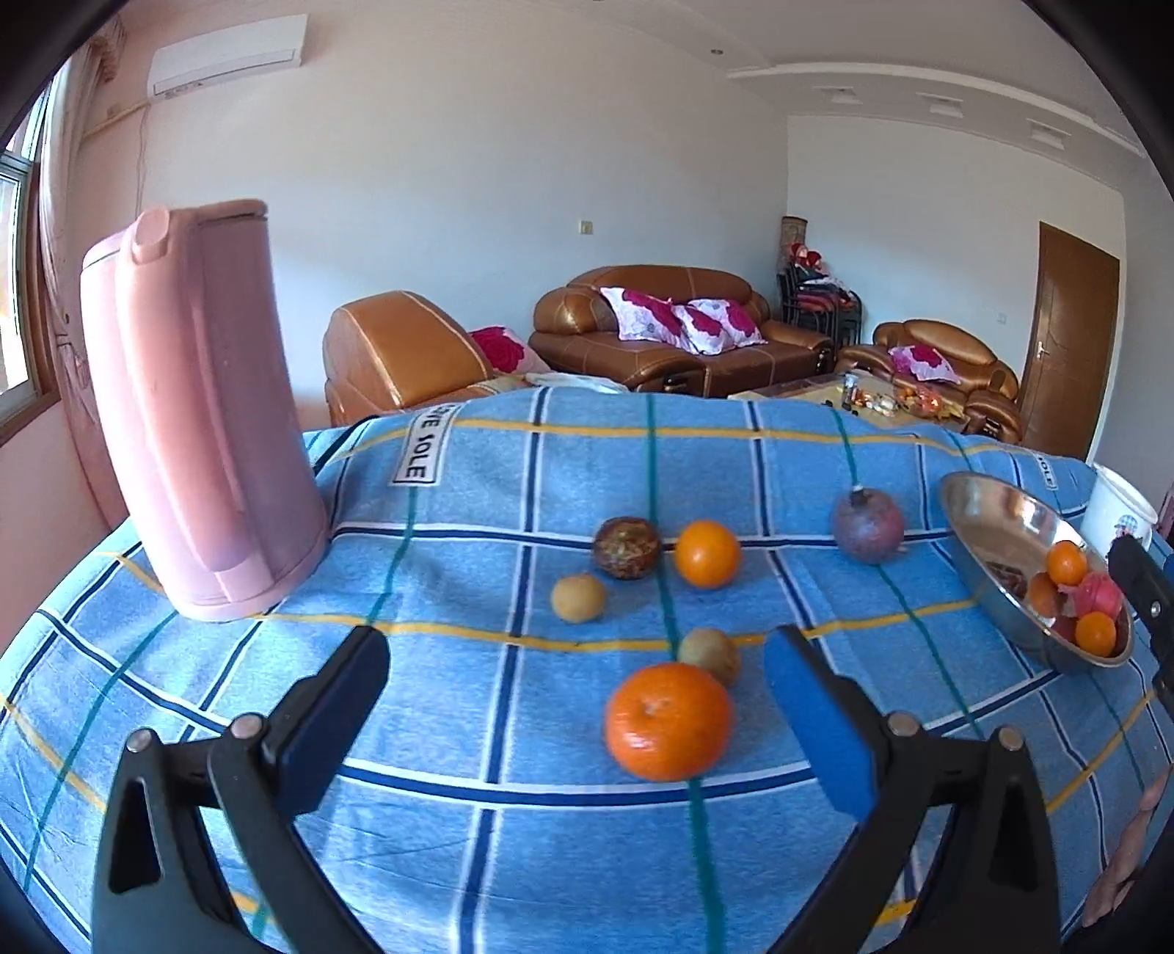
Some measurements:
Distance between the dark mottled fruit near (626, 547) and the blue checked cloth near (470, 514) please
Answer in mm. Digits only.
100

Distance between the purple fruit near (868, 525) and the large orange near (668, 721) please
Answer in mm. Digits only.
191

Distance between the pink kettle near (199, 412) and the small brown fruit near (710, 655) please
Answer in mm. Digits only.
233

Depth comparison between the dark mottled fruit near (626, 547) and the pink kettle: which is farther?
dark mottled fruit

When you look at this photo, can you tell me which of the two, the blue checked cloth or the large orange, is positioned farther away from the camera that took it?
blue checked cloth

